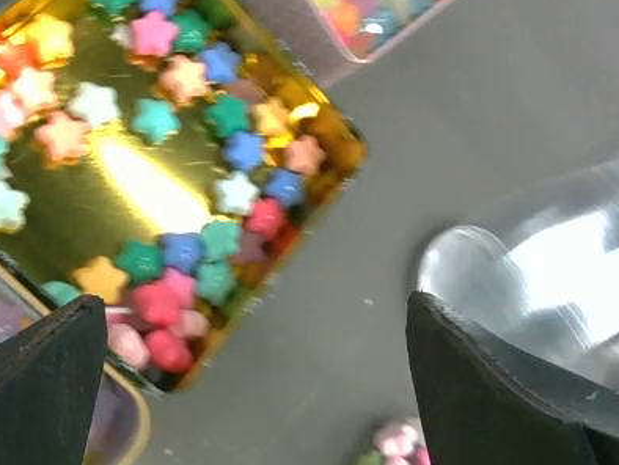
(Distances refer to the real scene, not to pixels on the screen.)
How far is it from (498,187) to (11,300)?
0.335 meters

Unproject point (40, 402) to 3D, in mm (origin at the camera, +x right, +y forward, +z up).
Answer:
(-46, 101, -29)

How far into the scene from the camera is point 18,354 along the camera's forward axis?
0.099m

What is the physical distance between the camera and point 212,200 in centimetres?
32.6

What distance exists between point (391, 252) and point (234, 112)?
13.8 cm

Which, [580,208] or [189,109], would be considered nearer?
[189,109]

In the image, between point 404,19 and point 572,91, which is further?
point 572,91

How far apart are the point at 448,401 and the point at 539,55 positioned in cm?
44.1

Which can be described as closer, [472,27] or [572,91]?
[472,27]

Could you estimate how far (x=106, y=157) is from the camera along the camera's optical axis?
299 millimetres

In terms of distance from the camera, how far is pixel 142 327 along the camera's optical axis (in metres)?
0.286

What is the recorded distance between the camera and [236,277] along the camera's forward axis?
0.327 m

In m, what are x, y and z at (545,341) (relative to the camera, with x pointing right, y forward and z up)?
(0.168, 0.457, -0.078)

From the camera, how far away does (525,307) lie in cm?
45.0

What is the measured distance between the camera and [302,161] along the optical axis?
349mm

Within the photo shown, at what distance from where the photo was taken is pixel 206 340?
29.0cm

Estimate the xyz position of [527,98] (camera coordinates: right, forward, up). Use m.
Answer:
(0.164, 0.482, 0.102)

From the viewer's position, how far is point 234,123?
330mm

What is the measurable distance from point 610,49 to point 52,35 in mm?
463

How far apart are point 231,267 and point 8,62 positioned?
14.9 cm

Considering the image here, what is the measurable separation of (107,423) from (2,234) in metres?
0.100

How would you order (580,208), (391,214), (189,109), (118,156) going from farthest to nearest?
1. (580,208)
2. (391,214)
3. (189,109)
4. (118,156)

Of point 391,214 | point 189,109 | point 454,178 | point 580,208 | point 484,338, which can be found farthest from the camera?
point 580,208
